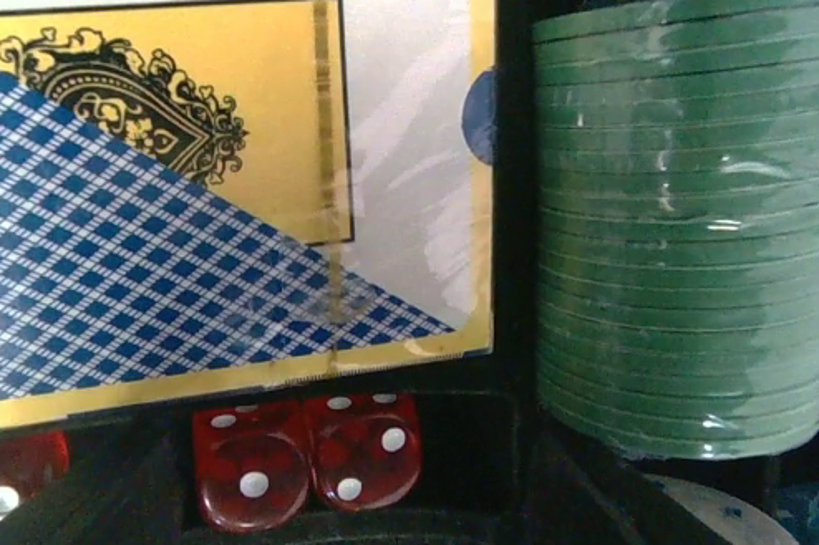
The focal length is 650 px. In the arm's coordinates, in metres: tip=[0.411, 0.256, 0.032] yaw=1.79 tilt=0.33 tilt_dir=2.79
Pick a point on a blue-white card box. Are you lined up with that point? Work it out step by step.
Blue-white card box: at (146, 108)
Where the gripper would land: (352, 452)
Offset right in the image ≈ -0.026 m
Offset up in the image ≈ 0.050 m
Image right, in the arm's axes = (cos(yaw), sin(yaw)) = (cos(1.79), sin(1.79)) = (-0.217, 0.976)
Image up, in the arm's axes = (-sin(yaw), cos(yaw)) = (-0.976, -0.217)
Move = offset right × image right + offset up × image up = -0.026 × (-0.217, 0.976) + 0.050 × (-0.976, -0.217) = (-0.043, -0.036) m
New position = tip + move = (0.411, 0.256) + (-0.043, -0.036) = (0.368, 0.220) m
Distance to move = √((-0.043)² + (-0.036)²) = 0.056 m
Lined up (within 0.02 m)? 0.056 ≥ 0.02, so no
